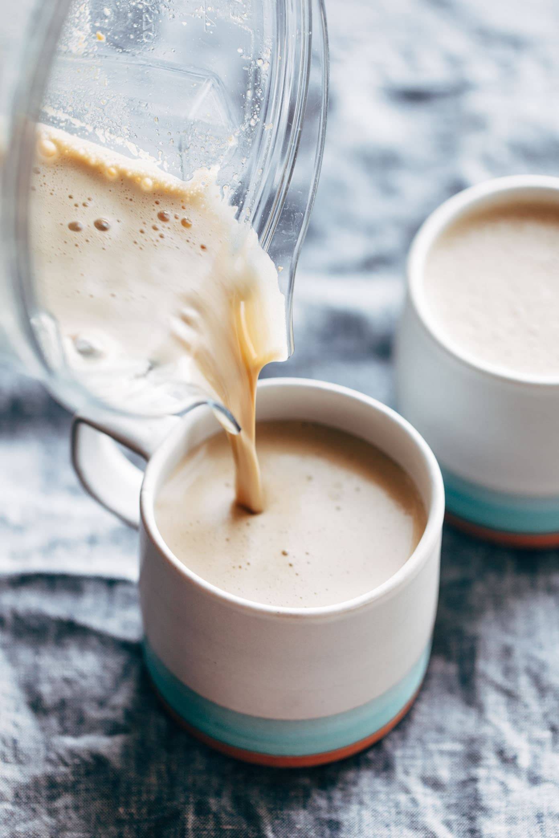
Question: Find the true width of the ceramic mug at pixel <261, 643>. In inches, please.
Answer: 3.7 in

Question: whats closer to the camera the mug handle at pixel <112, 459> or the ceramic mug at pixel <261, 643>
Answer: The ceramic mug

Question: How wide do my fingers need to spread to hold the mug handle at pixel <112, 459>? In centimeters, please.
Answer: 2.9 cm

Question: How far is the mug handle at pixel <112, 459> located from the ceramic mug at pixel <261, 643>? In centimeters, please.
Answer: 9.6 cm

